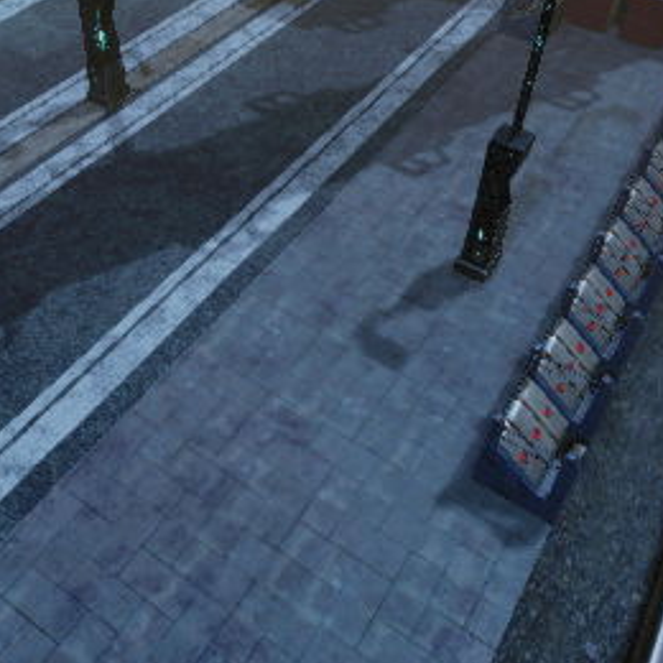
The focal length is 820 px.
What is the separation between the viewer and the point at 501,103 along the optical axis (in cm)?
1554

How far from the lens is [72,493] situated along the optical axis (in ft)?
32.2

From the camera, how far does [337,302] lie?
12.0 meters

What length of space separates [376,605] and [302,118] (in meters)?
8.81

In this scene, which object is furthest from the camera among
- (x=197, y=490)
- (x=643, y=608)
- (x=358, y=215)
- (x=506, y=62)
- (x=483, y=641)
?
(x=506, y=62)

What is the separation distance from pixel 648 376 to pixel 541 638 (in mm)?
4305

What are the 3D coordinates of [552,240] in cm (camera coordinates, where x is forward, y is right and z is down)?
(1315, 346, -154)

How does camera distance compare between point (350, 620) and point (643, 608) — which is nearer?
point (350, 620)

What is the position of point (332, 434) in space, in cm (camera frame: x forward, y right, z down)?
(1060, -2, 119)

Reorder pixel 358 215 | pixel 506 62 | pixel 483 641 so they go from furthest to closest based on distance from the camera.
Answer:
pixel 506 62, pixel 358 215, pixel 483 641

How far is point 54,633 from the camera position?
886 cm

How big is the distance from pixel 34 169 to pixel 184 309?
4219mm

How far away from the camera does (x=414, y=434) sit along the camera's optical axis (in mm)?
10699

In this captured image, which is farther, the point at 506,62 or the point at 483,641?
the point at 506,62

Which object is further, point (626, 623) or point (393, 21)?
point (393, 21)

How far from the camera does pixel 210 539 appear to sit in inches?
379

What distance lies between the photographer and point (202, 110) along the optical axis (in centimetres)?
1475

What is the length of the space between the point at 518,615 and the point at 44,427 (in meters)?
5.92

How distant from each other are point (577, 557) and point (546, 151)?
7.23m

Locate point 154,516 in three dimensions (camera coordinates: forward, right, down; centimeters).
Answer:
(973, -207, 202)

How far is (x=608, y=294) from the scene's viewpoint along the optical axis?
11.8 m

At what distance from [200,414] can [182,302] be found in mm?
1917

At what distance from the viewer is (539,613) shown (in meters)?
9.94
